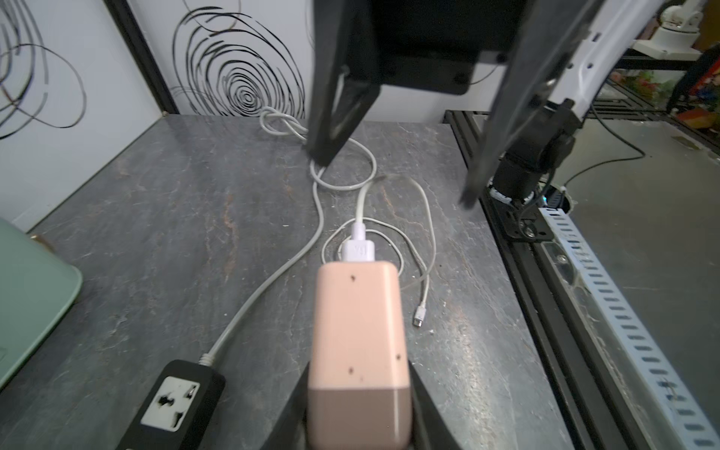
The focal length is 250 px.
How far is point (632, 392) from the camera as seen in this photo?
25.0 centimetres

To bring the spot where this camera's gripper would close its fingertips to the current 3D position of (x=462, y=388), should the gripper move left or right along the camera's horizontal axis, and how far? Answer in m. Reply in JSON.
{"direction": "right", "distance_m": 0.105}

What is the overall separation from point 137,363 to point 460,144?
0.62 metres

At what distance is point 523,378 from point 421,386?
0.851 ft

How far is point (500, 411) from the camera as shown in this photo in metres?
0.24

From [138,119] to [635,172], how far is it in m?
1.06

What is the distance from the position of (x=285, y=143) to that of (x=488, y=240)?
0.43 m

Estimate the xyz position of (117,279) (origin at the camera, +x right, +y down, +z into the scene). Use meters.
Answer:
(-0.315, 0.064, 0.330)

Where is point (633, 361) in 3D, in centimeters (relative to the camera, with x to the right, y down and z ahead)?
(29.5, 13.4, 26.8)

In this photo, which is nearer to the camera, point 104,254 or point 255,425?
point 255,425

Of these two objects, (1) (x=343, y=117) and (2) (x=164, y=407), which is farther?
(2) (x=164, y=407)

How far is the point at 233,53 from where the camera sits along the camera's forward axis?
1.932 feet

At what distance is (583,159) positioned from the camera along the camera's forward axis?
0.51 m

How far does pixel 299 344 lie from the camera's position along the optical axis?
27.9 cm

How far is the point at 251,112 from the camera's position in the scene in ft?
2.23

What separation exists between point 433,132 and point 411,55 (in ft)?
1.58

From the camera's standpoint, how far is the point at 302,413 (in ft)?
0.22

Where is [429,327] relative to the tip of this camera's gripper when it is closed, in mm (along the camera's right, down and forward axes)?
(83, 59, 198)

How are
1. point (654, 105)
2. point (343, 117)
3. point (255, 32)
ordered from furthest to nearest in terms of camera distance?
point (654, 105), point (255, 32), point (343, 117)

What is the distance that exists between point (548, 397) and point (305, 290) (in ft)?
0.91

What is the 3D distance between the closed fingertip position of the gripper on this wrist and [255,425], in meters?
0.21

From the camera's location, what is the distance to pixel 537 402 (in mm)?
246

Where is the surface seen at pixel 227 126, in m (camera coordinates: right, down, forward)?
(-0.306, -0.220, 0.590)

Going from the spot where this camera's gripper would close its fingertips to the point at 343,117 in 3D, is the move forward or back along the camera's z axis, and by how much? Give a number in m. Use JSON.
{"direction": "forward", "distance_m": 0.032}

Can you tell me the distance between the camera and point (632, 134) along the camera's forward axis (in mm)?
577

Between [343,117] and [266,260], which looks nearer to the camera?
[343,117]

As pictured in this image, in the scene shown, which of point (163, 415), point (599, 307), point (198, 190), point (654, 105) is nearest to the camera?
point (163, 415)
